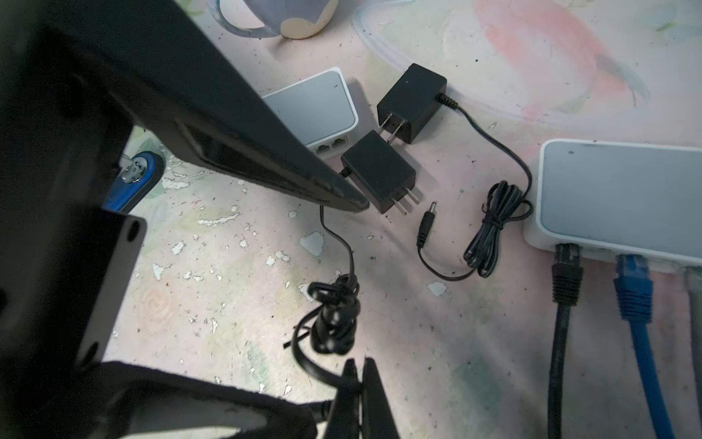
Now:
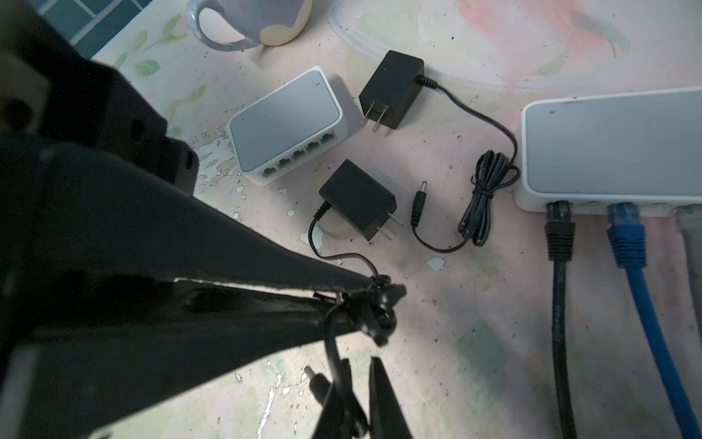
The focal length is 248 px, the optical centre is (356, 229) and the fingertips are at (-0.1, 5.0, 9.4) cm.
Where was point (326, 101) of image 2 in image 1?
[342, 105]
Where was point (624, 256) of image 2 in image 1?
[629, 310]
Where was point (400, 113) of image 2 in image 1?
[416, 129]
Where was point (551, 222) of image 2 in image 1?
[559, 264]
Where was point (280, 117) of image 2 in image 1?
[293, 114]
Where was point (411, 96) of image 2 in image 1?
[430, 113]
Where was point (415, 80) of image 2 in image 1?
[435, 98]
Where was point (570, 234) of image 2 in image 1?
[577, 278]
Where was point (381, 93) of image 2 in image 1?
[400, 105]
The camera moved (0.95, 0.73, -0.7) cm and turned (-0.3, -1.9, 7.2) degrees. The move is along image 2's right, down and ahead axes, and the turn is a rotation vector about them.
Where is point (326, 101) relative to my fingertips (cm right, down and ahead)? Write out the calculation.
In image 1: (342, 105)
Lens distortion: small
With the camera's turn undone = (342, 105) rotated by (0.3, 1.9, -7.2) degrees = (335, 106)
Parallax in x = 335 − 326 = 9 px, too small to triangulate
Estimated depth ≈ 21.9 cm
Right of the camera ≈ -2.7 cm
Down from the camera ≈ -10.6 cm
From the fingertips = (right, down, depth) − fingertips = (-2.7, -10.6, 21.9) − (-0.1, 5.0, 9.4) = (-2.6, -15.6, 12.5) cm
If I closed now, would that point be between the fingertips? no
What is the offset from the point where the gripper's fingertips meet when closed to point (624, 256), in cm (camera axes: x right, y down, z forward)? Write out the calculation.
In image 1: (629, 310)
Lens distortion: small
With the camera's turn undone = (629, 310) rotated by (0.3, 1.9, -7.2) degrees = (656, 275)
Parallax in x = 656 − 624 = 32 px
Pixels from centre = 656 − 356 = 300 px
Depth = (focal length × move right − pixels from centre × move ahead) ÷ parallax = (248 × 0.95 − 300 × (-0.7)) ÷ 32 = (235.6 − (-210)) ÷ 32 = 445.6 ÷ 32 = 13.9 cm
Right of the camera = (x − centre x) × depth ÷ focal length = (624 − 356) × 13.9 ÷ 248 = 15.0 cm
Down from the camera = (y − centre y) × depth ÷ focal length = (256 − 229) × 13.9 ÷ 248 = 1.5 cm
From the fingertips = (right, down, depth) − fingertips = (15.0, 1.5, 13.9) − (-0.1, 5.0, 9.4) = (15.1, -3.5, 4.5) cm
If I closed now, would that point be between the fingertips? no
